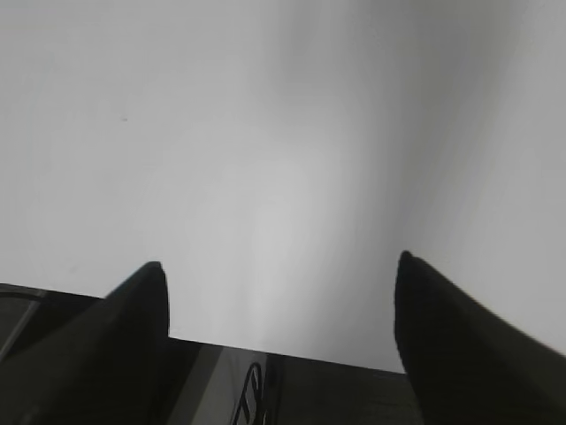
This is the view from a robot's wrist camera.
Has the spot at [233, 53] got more than 200mm of space between it and the camera? Write 1 for yes and 0 for no.
1
From this vantage point, how far off is the spot at [261, 240]? (in mm) Reply in plain English.
The camera depth at the spot at [261, 240] is 304mm.
How far do you reckon the spot at [432, 176] is from the spot at [233, 53]? (in mm) Reply in plain English.
The vector from the spot at [432, 176] to the spot at [233, 53] has a length of 151mm.
Estimate the camera's range to the spot at [168, 189]. (in mm) Reply in plain English.
The range from the camera to the spot at [168, 189] is 302mm.
What's the depth to the spot at [432, 176]? (in mm) Reply in plain English.
Measured from the camera, the spot at [432, 176] is 283mm away.
What's the 3D distance the spot at [168, 189] to the spot at [527, 259]? (in mm) Reply in plain English.
A straight line from the spot at [168, 189] to the spot at [527, 259] would be 246mm long.
The spot at [101, 108] and the spot at [261, 240]: distance? (in mm) Reply in plain English.
The vector from the spot at [101, 108] to the spot at [261, 240] has a length of 140mm.
Tell me the distance from the viewpoint to the spot at [527, 259]. (in mm) Reply in plain English.
The distance from the camera to the spot at [527, 259] comes out to 289mm.
